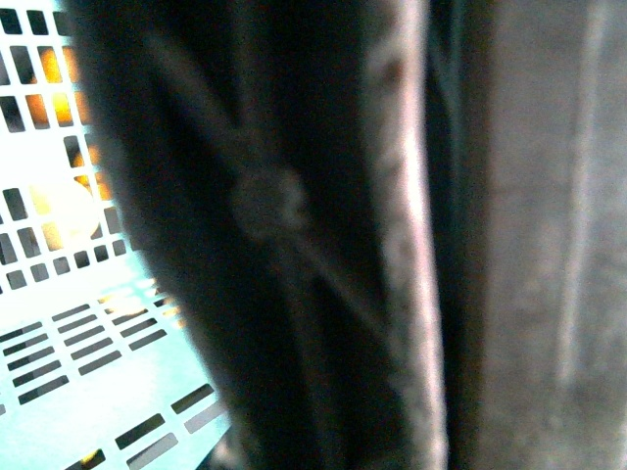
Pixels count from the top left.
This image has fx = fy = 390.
camera depth of the spot at pixel (530, 74): 5.6 centimetres
